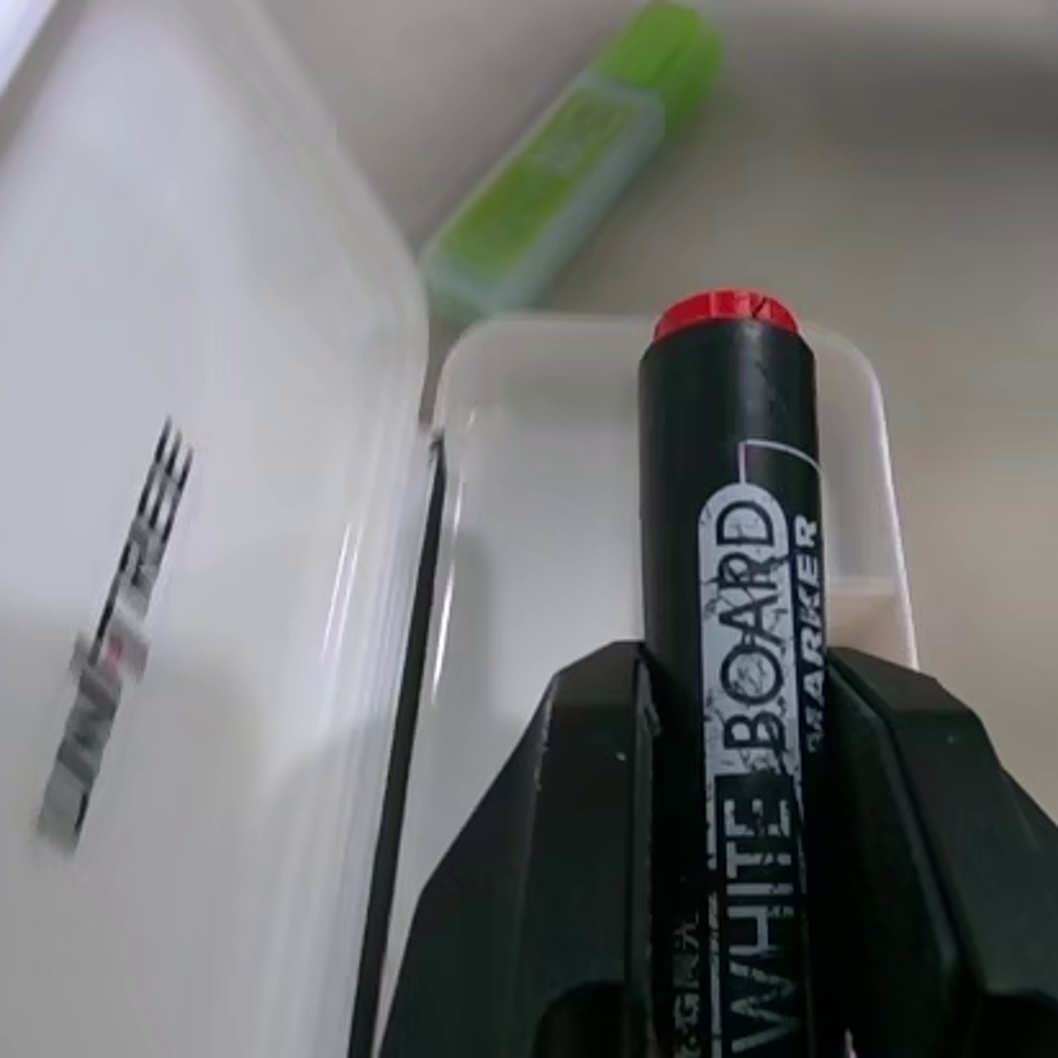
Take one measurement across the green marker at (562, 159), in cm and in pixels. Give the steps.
Real span ~ 2.6 cm
Endpoints: (530, 132), (612, 202)
Span in pixels = sqrt((612 - 530)**2 + (202 - 132)**2) = 108 px
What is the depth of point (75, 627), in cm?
11.6
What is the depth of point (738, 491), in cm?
9.3
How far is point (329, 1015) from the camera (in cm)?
14.6
